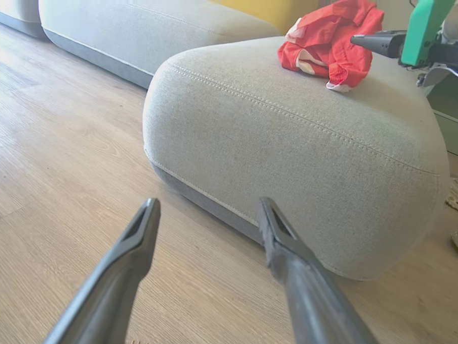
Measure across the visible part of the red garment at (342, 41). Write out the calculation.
Actual size ≈ 13.7 cm
Edge pixels: (297, 20), (372, 55)
Size in pixels = √((372 − 297)² + (55 − 20)²) = 83 px
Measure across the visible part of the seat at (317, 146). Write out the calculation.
Actual size ≈ 52.4 cm
Edge pixels: (153, 78), (444, 200)
Size in pixels = √((444 − 153)² + (200 − 78)²) = 316 px
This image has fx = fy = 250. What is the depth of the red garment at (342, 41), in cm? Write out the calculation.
Distance from the camera = focal length × actual size / size in pixels = 250 × 13.7 / 83 = 41.3 cm
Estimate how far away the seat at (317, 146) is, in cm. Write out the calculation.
Distance from the camera = focal length × actual size / size in pixels = 250 × 52.4 / 316 = 41.5 cm
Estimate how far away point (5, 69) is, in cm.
101.5
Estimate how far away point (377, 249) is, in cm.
38.4
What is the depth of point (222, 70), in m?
0.438
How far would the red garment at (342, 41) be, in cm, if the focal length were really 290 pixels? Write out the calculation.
Distance from the camera = focal length × actual size / size in pixels = 290 × 13.7 / 83 = 47.9 cm
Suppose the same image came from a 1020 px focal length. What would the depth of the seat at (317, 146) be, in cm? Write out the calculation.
Distance from the camera = focal length × actual size / size in pixels = 1020 × 52.4 / 316 = 169.1 cm
